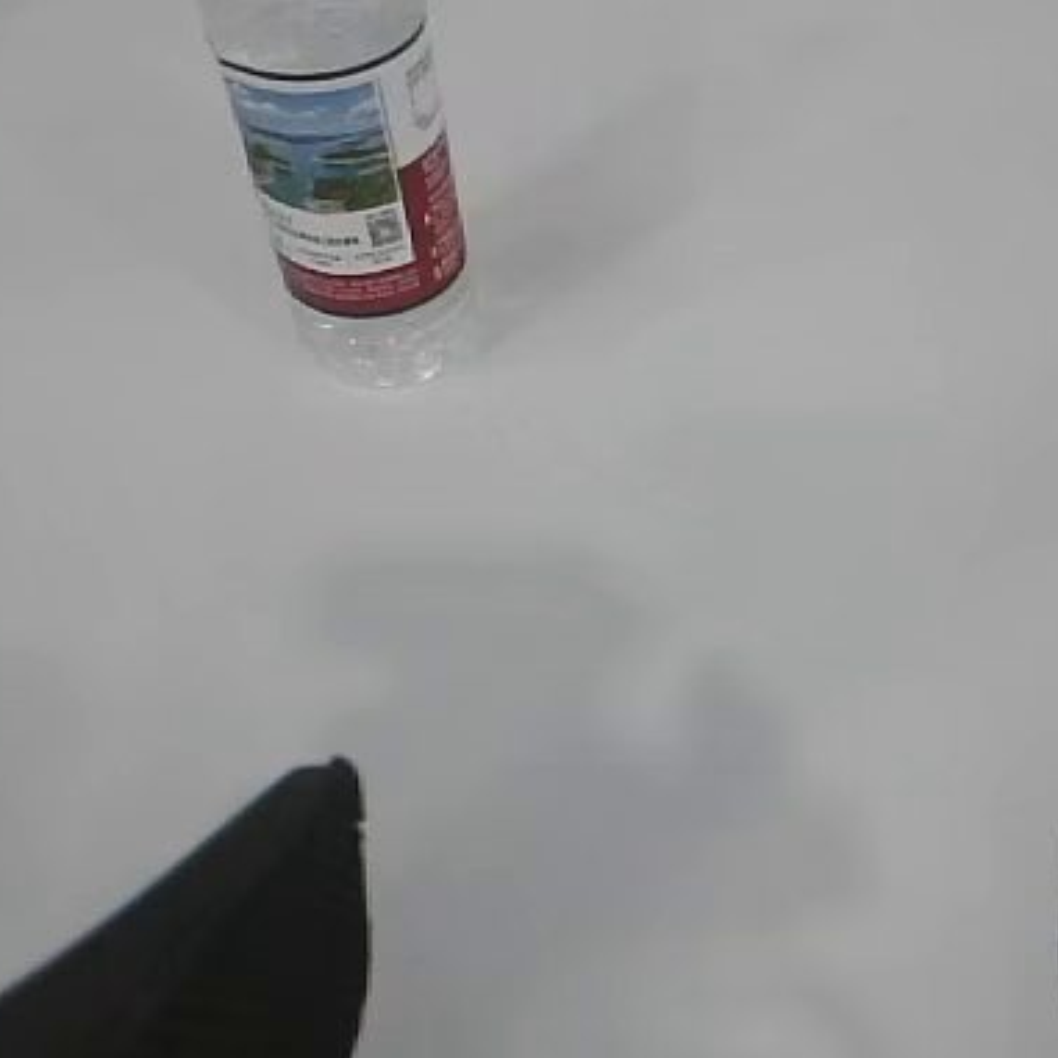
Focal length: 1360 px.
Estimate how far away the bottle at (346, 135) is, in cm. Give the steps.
Real span ≈ 6.0 cm
Endpoints: (245, 158), (440, 115)
Apparent span = √((440 − 245)² + (158 − 115)²) = 200 px
Depth = focal length × real span ÷ apparent span = 1360 × 6.0 ÷ 200 = 40.8 cm
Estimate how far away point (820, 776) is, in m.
0.385
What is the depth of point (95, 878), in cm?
36.1
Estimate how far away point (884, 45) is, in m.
0.627
